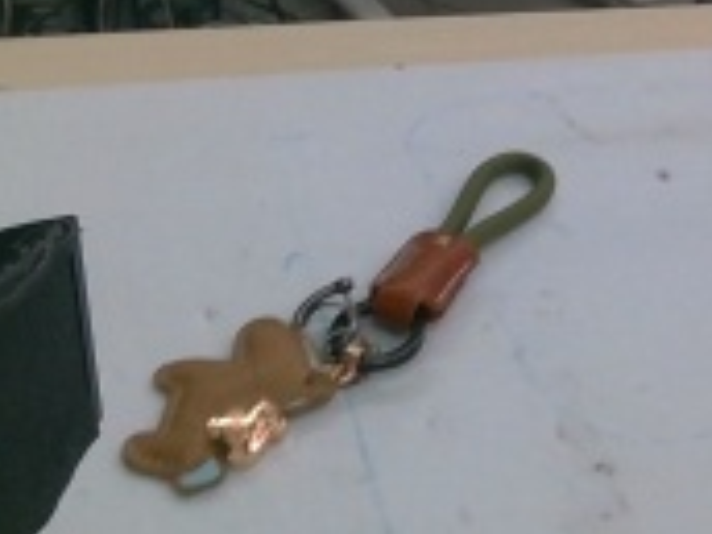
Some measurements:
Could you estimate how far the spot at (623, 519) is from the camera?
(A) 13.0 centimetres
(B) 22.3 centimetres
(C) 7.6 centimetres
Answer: (B) 22.3 centimetres
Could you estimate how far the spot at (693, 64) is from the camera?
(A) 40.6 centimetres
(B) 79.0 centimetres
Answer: (A) 40.6 centimetres
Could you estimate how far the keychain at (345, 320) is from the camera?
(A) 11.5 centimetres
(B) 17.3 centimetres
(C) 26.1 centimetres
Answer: (C) 26.1 centimetres
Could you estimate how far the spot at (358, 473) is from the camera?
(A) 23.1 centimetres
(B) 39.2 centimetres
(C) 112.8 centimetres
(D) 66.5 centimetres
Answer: (A) 23.1 centimetres
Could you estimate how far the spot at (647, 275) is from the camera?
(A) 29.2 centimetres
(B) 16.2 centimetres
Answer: (A) 29.2 centimetres
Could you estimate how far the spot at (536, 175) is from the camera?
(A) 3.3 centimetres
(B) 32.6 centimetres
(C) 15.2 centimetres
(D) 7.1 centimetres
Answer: (B) 32.6 centimetres
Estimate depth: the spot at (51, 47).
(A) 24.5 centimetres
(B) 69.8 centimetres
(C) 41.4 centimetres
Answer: (C) 41.4 centimetres
